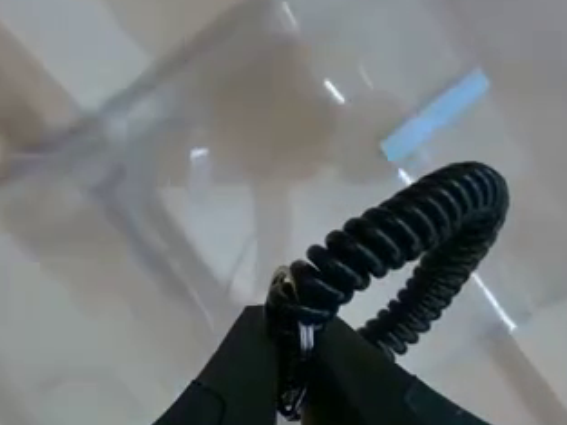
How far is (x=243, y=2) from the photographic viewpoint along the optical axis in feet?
0.694

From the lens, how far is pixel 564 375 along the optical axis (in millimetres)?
253

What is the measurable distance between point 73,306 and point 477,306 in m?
0.164

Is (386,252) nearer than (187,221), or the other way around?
(386,252)

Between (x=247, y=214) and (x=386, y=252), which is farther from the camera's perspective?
(x=247, y=214)

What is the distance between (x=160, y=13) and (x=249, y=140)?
5.5 cm

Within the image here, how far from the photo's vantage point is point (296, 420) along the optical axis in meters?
0.096

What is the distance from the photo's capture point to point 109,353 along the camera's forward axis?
0.787 feet

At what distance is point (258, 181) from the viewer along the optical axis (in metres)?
0.227

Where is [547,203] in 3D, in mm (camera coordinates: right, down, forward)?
(101, -3, 235)

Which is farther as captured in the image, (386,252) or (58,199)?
(58,199)

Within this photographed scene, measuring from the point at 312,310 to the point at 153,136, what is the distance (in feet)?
0.465

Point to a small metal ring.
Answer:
[283, 286]

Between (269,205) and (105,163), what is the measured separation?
64mm

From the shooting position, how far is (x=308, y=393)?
88mm

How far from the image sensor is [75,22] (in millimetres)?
209

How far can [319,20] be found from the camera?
0.704ft

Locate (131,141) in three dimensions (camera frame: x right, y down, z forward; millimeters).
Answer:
(-58, -27, 220)
